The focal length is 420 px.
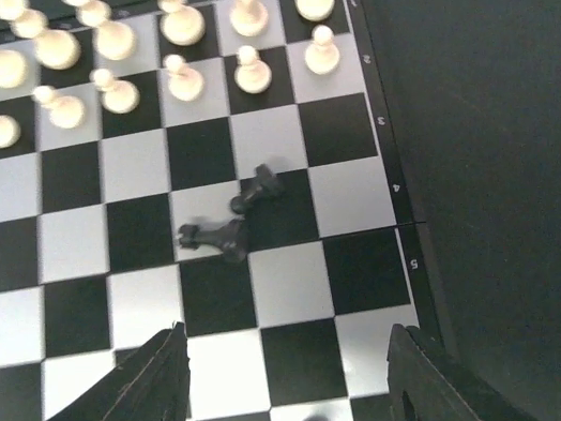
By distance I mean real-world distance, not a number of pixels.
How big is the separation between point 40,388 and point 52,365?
0.01 metres

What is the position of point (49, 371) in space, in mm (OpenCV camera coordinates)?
(-98, 68, 177)

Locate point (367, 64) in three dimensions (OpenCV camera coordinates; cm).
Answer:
(4.1, -6.8, 19.5)

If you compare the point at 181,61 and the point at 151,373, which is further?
the point at 181,61

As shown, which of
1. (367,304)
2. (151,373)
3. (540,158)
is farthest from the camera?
(540,158)

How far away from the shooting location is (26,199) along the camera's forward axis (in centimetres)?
19.4

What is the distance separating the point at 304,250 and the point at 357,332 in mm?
39

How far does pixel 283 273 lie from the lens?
177 millimetres

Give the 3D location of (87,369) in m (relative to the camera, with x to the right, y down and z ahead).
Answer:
(-0.082, 0.067, 0.175)

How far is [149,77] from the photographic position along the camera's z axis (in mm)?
202

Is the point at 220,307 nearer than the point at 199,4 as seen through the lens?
Yes

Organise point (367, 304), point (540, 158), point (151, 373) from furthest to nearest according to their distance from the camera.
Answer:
1. point (540, 158)
2. point (367, 304)
3. point (151, 373)

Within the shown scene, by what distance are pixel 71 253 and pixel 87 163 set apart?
4.2 centimetres

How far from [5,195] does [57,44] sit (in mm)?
77

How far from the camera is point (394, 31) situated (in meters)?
0.21

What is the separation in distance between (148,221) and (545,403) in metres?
0.18

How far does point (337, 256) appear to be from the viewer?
17.7 cm

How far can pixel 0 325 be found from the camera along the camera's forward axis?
18.3 centimetres

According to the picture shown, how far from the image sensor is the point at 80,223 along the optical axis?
18.9 centimetres

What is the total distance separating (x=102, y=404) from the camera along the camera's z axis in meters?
0.06

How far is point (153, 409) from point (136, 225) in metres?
0.12

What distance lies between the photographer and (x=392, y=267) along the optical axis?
0.17 meters

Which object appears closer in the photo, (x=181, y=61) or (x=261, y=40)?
(x=181, y=61)
